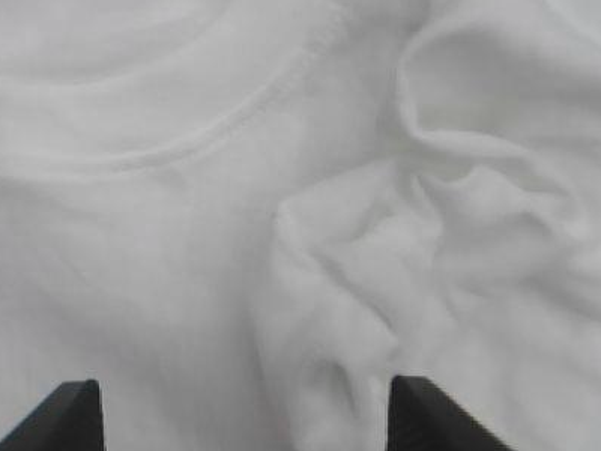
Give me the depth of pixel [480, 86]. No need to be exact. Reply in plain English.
Along the camera's viewing axis, pixel [480, 86] is 173 mm out.
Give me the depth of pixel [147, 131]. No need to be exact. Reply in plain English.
Along the camera's viewing axis, pixel [147, 131] is 190 mm out.
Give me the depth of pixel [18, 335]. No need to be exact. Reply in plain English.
Along the camera's viewing axis, pixel [18, 335] is 206 mm out.
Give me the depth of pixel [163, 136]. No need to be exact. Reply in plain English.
Along the camera's viewing axis, pixel [163, 136] is 189 mm out.
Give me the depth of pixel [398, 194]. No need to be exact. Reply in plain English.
Along the camera's viewing axis, pixel [398, 194] is 181 mm out.
